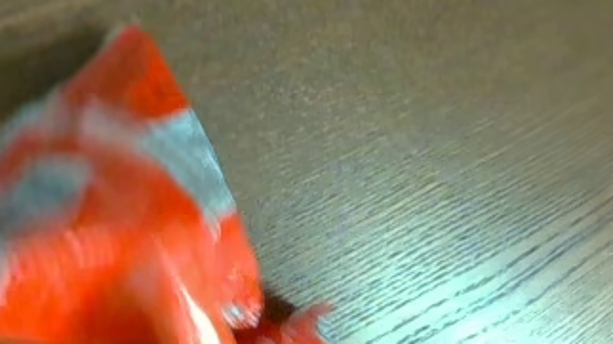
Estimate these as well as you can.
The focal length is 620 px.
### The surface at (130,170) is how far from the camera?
15.3cm

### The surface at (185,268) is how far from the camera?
14.5cm

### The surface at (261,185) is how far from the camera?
22.1cm

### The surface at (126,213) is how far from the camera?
14.2cm

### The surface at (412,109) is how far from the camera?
25.1cm

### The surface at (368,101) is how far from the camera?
24.2cm

